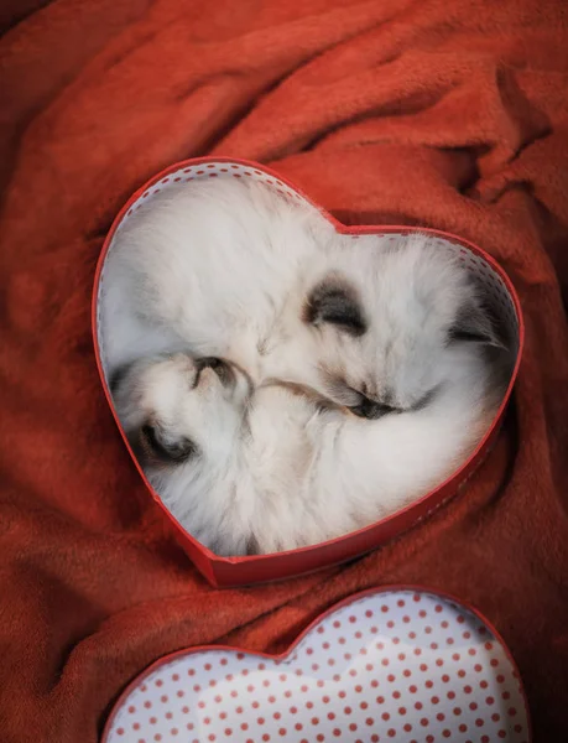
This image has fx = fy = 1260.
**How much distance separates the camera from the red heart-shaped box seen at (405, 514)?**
approx. 68 cm

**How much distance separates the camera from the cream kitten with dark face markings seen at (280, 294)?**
approx. 71 cm

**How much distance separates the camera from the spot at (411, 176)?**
approx. 78 cm

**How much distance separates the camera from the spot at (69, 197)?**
approx. 79 cm

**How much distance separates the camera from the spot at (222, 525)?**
approx. 69 cm

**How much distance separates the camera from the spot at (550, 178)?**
approx. 77 cm

